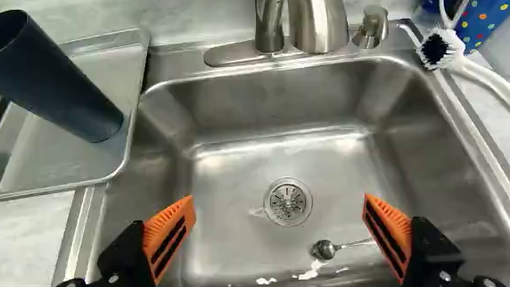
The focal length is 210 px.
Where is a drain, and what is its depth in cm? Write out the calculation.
Position in the image: (287, 200)
Edge pixels: (263, 202), (311, 202)
Span in the image = 311 - 263 = 48 px
Physical span ≈ 11.1 cm
Distance from the camera = focal length · physical span / span in the image = 210 · 11.1 / 48 = 48.6 cm
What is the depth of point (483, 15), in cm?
34.2
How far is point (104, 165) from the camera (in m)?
0.304
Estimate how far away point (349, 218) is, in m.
0.475
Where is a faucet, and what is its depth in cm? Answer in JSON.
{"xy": [320, 4], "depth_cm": 17.2}
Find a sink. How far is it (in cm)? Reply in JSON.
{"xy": [433, 127], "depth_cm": 38.0}
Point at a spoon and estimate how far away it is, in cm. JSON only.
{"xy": [324, 250], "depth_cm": 44.5}
